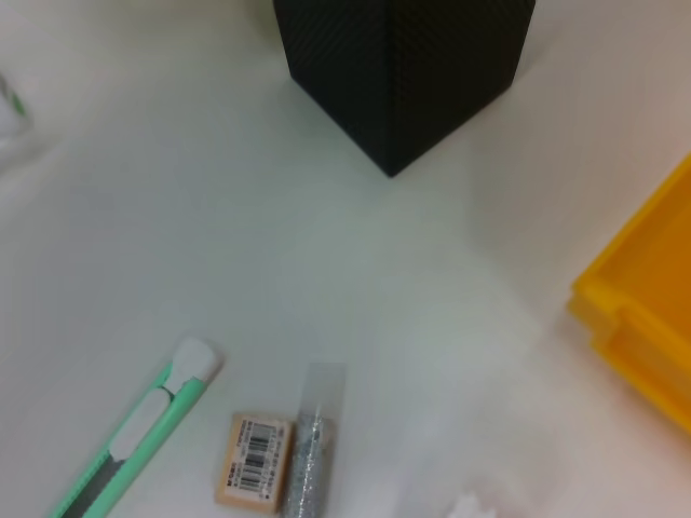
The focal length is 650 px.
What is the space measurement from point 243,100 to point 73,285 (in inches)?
4.32

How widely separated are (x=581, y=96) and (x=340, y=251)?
0.420 feet

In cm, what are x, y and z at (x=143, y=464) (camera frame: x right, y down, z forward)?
(-7.7, 7.5, 24.2)

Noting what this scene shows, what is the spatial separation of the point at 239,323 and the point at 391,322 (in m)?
0.061

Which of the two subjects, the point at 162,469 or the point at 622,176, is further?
the point at 622,176

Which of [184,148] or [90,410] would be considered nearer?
[90,410]

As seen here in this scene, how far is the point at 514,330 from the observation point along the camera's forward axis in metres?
0.254

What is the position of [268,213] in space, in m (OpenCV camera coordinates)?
(-0.036, -0.020, 0.279)

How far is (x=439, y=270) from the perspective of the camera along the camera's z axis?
26.5 centimetres

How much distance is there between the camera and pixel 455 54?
0.234m

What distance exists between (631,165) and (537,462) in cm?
13.0

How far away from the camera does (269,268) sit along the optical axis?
0.884 ft

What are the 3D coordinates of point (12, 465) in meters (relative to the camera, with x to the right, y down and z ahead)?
(-0.127, 0.077, 0.246)

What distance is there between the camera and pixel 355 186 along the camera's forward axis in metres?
0.281

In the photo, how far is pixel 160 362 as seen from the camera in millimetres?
258

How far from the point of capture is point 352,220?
10.84 inches

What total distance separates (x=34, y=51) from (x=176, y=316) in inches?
6.26

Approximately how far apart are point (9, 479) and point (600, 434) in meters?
0.218

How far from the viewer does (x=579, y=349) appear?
250 mm

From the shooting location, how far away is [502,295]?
0.260m

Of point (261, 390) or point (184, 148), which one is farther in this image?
point (184, 148)
